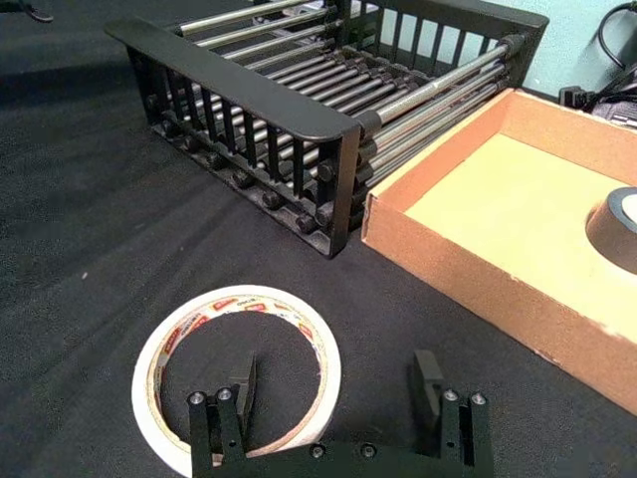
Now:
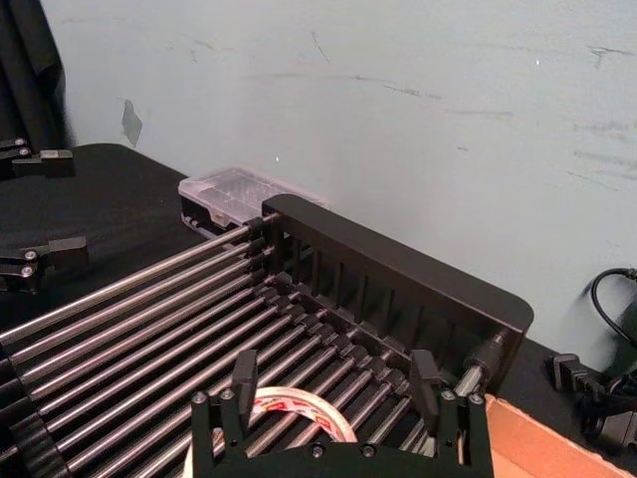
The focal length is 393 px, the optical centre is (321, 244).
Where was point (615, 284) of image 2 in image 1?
[619, 24]
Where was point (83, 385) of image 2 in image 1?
hidden
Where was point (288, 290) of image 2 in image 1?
[353, 56]
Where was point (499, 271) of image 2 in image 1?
hidden
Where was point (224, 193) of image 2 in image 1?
out of view
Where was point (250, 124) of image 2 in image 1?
out of view
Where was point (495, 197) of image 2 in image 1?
out of view
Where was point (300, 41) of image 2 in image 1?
out of view
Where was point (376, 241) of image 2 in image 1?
out of view
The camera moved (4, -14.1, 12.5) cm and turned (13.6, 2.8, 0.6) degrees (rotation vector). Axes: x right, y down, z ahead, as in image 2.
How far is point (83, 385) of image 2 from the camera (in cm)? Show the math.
In image 1: hidden, so can't triangulate
Depth: about 24.6 cm
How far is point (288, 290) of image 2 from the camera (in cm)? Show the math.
In image 1: (353, 56)
Lens distortion: small
With the camera's turn undone = (353, 56) rotated by (-13.6, -2.8, -0.6) degrees = (331, 161)
Parallax in y = 161 - 290 = -129 px
Pixels from centre = 161 - 244 = -83 px
Depth = (focal length * move down - pixels from centre * move ahead) / parallax = (393 * (-14.1) - (-83) * 12.5) / (-129) = (-5541.3 - (-1037.5)) / (-129) = -4503.8 / (-129) = 34.9 cm
